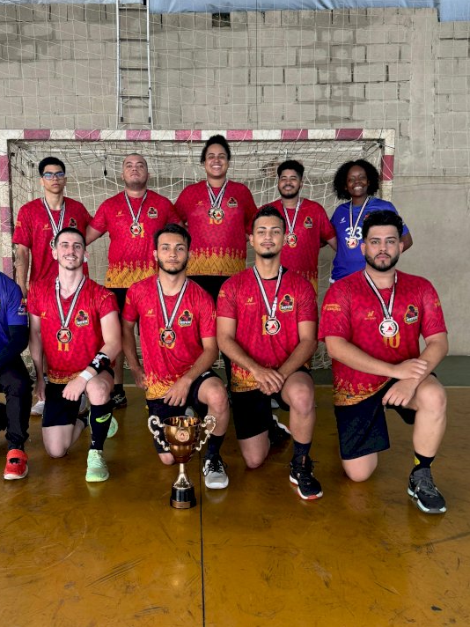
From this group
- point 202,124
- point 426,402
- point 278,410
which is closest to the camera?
point 426,402

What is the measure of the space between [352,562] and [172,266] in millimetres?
1768

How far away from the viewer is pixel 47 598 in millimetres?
2240

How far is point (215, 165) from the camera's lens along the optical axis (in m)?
4.71

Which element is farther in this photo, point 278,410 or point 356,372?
point 278,410

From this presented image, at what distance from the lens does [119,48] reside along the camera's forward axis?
22.3ft

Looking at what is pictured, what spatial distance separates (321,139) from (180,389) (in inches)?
125

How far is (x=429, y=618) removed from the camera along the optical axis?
7.18 ft

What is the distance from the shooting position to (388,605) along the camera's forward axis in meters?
2.26

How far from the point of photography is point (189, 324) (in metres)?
3.57

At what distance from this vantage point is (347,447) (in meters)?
3.45

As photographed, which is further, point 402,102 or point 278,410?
point 402,102

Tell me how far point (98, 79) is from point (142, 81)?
49 centimetres

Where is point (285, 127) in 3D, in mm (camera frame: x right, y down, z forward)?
(558, -2076, 7216)

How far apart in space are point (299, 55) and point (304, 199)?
9.68 feet

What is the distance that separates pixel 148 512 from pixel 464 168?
5.83 meters

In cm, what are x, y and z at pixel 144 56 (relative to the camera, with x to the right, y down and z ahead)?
(-100, -281, 703)

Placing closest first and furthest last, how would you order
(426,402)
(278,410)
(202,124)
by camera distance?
(426,402)
(278,410)
(202,124)

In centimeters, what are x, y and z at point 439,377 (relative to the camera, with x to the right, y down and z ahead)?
(196, 62, 616)

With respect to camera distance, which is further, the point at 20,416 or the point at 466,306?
the point at 466,306

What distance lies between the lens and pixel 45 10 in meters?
6.93

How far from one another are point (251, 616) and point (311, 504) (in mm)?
1068

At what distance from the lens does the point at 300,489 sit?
325 cm
